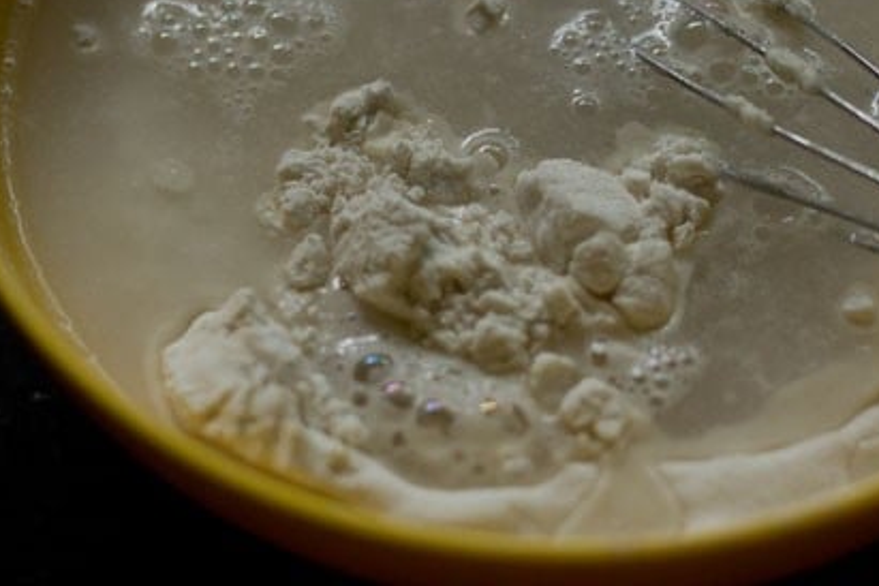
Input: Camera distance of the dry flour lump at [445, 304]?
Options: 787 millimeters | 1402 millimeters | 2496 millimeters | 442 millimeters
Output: 442 millimeters
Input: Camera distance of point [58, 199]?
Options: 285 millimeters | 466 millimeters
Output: 466 millimeters
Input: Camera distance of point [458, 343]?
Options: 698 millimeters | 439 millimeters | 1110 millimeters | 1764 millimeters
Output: 439 millimeters
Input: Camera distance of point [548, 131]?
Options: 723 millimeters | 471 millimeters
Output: 471 millimeters
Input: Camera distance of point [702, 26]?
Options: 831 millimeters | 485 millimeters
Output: 485 millimeters
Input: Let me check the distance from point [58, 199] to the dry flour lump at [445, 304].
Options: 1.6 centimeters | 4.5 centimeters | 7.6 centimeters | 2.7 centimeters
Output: 7.6 centimeters
